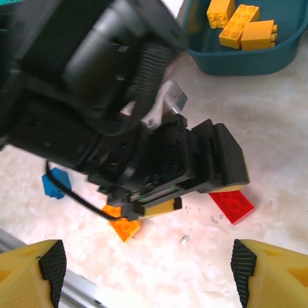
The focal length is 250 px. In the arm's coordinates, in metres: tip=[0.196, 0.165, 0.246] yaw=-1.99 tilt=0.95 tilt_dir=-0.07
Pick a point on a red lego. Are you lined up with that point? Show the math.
Red lego: pixel (232, 205)
Spot straight below the gripper: (238, 262)
Gap right in the image ≈ 0.005 m (as if seen from straight overhead; perspective puts the point's pixel left of the landing spot)
Gap up in the image ≈ 0.062 m
Image right, in the arm's axes = (cos(yaw), sin(yaw)) = (cos(-1.99), sin(-1.99)) = (-0.407, -0.913)
Image up, in the arm's axes = (-sin(yaw), cos(yaw)) = (0.913, -0.407)
Move = gap right · image right + gap up · image up = 0.005 · (-0.407, -0.913) + 0.062 · (0.913, -0.407) = (0.055, -0.030) m
Goal = tip + move = (0.196, 0.165) + (0.055, -0.030) = (0.251, 0.135) m
Length of the move = √(0.055² + (-0.030)²) = 0.063 m
Lined up (within 0.02 m)? 0.063 ≥ 0.02, so no
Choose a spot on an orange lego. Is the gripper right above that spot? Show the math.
Orange lego: pixel (125, 225)
Spot straight below the gripper: (238, 262)
Gap right in the image ≈ -0.139 m
Gap up in the image ≈ 0.049 m
Image right, in the arm's axes = (cos(yaw), sin(yaw)) = (cos(-1.99), sin(-1.99)) = (-0.407, -0.913)
Image up, in the arm's axes = (-sin(yaw), cos(yaw)) = (0.913, -0.407)
Move = gap right · image right + gap up · image up = -0.139 · (-0.407, -0.913) + 0.049 · (0.913, -0.407) = (0.101, 0.107) m
Goal = tip + move = (0.196, 0.165) + (0.101, 0.107) = (0.297, 0.272) m
Length of the move = √(0.101² + 0.107²) = 0.147 m
Lined up (within 0.02 m)? 0.147 ≥ 0.02, so no
